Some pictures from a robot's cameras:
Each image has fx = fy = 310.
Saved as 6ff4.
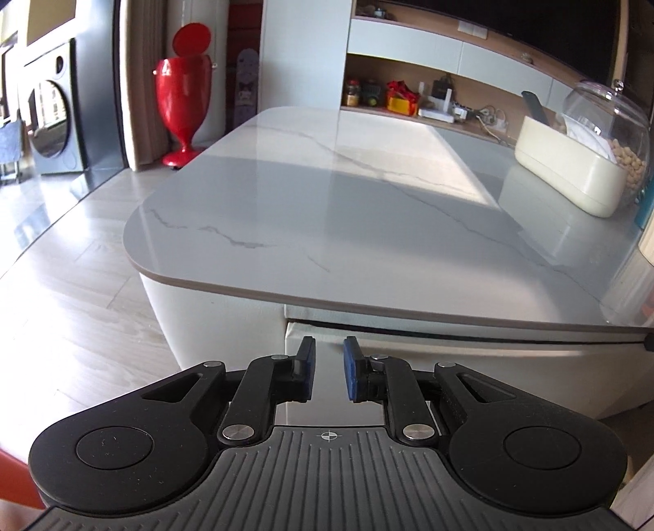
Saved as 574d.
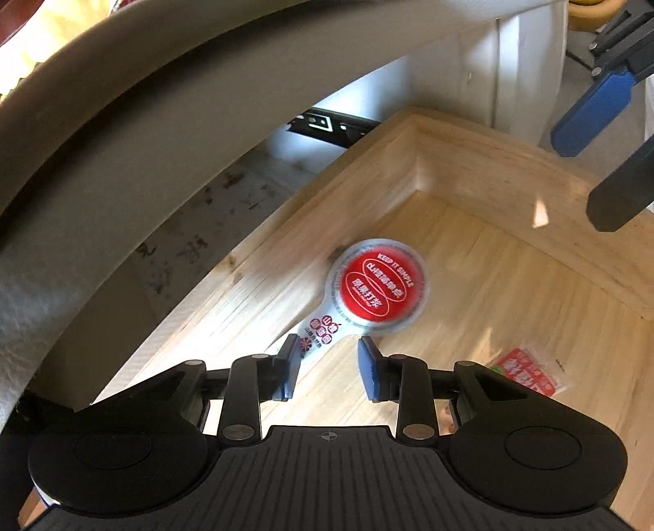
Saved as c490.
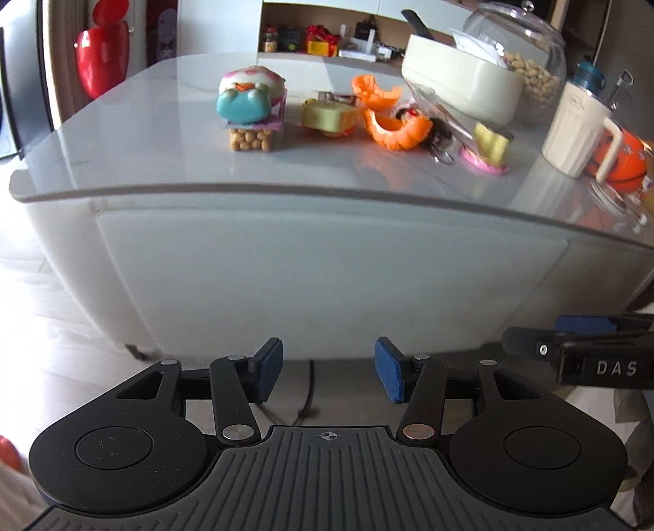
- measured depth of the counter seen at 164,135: 7.9 inches
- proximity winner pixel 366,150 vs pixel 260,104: pixel 260,104
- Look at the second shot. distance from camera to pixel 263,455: 2.1 inches
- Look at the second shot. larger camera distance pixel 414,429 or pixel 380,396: pixel 380,396
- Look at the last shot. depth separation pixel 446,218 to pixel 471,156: 1.6 inches
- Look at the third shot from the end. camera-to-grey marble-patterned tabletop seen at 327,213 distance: 8.9 inches
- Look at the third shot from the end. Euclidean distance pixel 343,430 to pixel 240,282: 4.5 inches
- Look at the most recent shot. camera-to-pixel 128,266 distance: 8.6 inches
